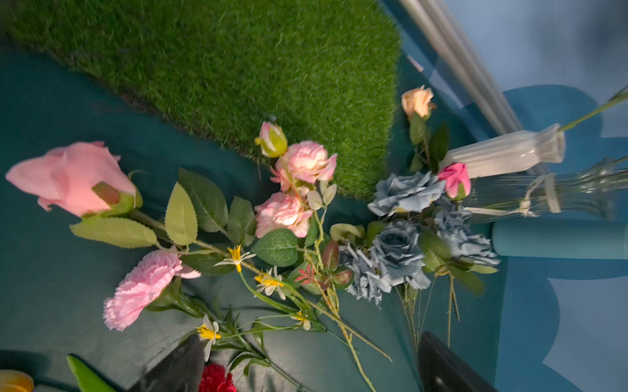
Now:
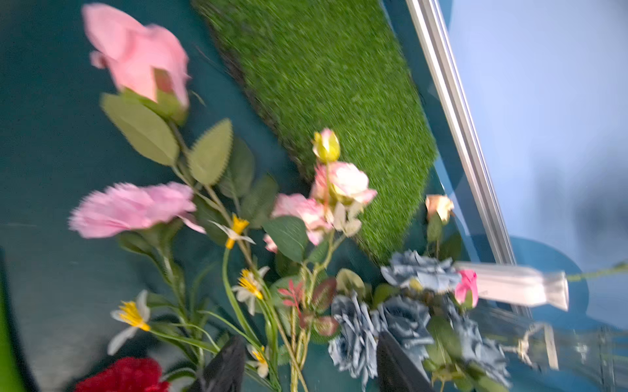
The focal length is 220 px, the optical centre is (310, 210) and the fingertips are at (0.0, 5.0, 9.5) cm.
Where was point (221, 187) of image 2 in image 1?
[204, 226]
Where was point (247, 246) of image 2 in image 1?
[249, 262]
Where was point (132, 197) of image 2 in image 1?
[135, 291]
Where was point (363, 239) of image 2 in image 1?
[344, 187]
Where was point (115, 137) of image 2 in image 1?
[98, 245]
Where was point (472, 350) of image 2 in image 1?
[459, 249]
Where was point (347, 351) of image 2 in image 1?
[357, 288]
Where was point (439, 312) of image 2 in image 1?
[429, 223]
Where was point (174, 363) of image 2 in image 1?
[230, 356]
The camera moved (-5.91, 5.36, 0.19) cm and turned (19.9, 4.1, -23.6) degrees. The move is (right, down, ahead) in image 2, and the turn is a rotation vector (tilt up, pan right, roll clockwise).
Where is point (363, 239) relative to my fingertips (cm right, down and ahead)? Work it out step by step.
In image 1: (344, 187)
Lens distortion: small
Without the rotation = (344, 187) rotated by (-19.9, -4.1, 23.6) degrees = (320, 275)
Parallax in x = 320 - 363 = -43 px
Pixels from centre = 320 - 310 = 10 px
Depth = (focal length × move right - pixels from centre × move ahead) / parallax = (220 × (-5.91) - 10 × 0.19) / (-43) = (-1300.2 - 1.9) / (-43) = -1302.1 / (-43) = 30.3 cm
Right of the camera ≈ 7.3 cm
Down from the camera ≈ 3.7 cm
From the fingertips = (right, down, depth) - fingertips = (7.3, 3.7, 30.3) - (0.0, 5.0, 9.5) = (7.3, -1.3, 20.8) cm
Would closing now pinch that exact spot? no
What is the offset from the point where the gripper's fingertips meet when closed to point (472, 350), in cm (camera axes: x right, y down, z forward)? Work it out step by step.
In image 1: (459, 249)
Lens distortion: small
Without the rotation = (459, 249) rotated by (-19.9, -4.1, 23.6) degrees = (414, 396)
Parallax in x = 414 - 472 = -58 px
Pixels from centre = 414 - 310 = 104 px
Depth = (focal length × move right - pixels from centre × move ahead) / parallax = (220 × (-5.91) - 104 × 0.19) / (-58) = (-1300.2 - 19.76) / (-58) = -1319.96 / (-58) = 22.8 cm
Right of the camera ≈ 17.0 cm
Down from the camera ≈ 13.6 cm
From the fingertips = (right, down, depth) - fingertips = (17.0, 13.6, 22.8) - (0.0, 5.0, 9.5) = (17.0, 8.6, 13.3) cm
Would closing now pinch that exact spot? no
